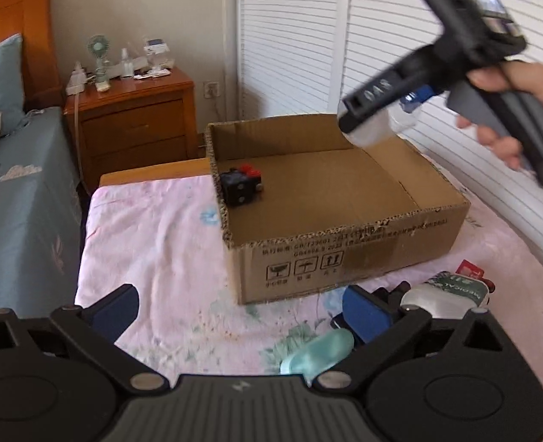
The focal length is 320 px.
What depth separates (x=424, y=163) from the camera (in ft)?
1.155

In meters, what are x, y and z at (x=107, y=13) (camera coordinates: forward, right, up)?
(1.013, -0.681, 0.888)

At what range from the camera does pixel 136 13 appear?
1083 millimetres

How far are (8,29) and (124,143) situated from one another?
70.4cm

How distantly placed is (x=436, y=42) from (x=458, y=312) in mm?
194

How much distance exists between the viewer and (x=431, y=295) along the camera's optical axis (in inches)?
8.75

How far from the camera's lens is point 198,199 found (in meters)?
0.402

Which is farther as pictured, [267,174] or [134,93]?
[134,93]

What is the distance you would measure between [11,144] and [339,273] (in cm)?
99.0

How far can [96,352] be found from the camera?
0.214 feet

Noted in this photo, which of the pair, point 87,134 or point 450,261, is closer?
point 450,261

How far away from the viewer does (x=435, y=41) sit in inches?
6.92

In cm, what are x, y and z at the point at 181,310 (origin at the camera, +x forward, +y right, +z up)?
(27.6, -8.1, -8.3)

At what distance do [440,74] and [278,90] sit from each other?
43.32 inches

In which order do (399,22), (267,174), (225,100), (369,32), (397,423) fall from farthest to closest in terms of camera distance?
(225,100) → (369,32) → (399,22) → (267,174) → (397,423)

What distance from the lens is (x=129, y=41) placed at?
114.3cm

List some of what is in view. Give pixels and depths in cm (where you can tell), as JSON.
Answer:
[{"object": "red packet", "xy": [471, 269]}, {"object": "cardboard box", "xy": [347, 254], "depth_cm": 27.4}, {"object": "bed", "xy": [1, 199], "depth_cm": 51.8}, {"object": "green label", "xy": [445, 295], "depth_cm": 22.0}, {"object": "jar", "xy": [375, 132]}]

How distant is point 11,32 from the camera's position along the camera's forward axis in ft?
2.392
